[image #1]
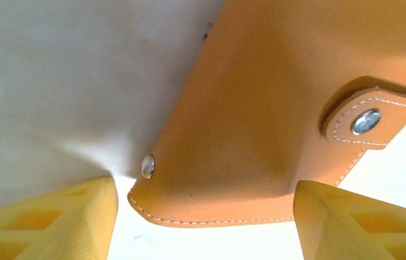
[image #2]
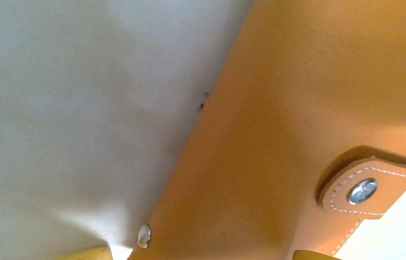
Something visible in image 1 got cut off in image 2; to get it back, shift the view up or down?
down
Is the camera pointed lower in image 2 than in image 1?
no
